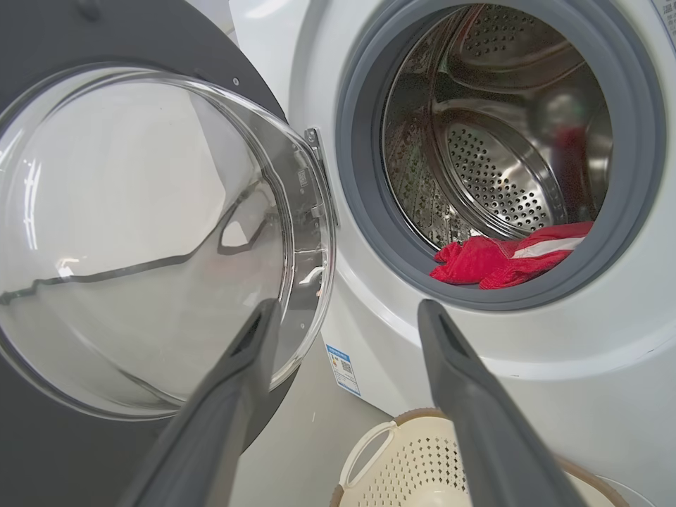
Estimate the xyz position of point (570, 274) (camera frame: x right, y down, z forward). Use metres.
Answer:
(0.216, 0.020, 0.318)

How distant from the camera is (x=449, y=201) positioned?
76.7cm

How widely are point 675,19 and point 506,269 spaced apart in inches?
9.72

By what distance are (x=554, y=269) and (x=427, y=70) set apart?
52.4 cm

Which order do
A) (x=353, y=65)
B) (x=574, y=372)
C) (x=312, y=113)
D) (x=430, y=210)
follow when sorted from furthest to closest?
(x=430, y=210) > (x=312, y=113) > (x=353, y=65) > (x=574, y=372)

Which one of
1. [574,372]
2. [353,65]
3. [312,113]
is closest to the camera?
[574,372]

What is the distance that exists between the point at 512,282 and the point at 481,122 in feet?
1.405

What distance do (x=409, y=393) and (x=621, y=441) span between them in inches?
11.35

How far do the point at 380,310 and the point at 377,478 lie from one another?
0.235m

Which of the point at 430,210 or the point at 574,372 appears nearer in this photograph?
the point at 574,372

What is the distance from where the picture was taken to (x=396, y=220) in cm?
52.7

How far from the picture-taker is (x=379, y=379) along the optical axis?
60.0cm

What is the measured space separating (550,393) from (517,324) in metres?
0.080

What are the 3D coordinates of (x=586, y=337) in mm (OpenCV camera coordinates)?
(244, 82, 330)

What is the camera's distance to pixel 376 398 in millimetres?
641

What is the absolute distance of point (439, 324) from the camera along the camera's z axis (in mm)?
91

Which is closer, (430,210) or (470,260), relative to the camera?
(470,260)

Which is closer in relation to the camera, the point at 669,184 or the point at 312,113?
the point at 669,184

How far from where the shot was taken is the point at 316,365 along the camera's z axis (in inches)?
33.56

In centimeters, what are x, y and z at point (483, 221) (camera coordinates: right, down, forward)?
(31.8, -7.0, 76.4)

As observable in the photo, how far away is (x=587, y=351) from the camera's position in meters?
0.332

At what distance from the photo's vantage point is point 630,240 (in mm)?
277

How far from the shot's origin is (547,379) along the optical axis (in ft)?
1.174
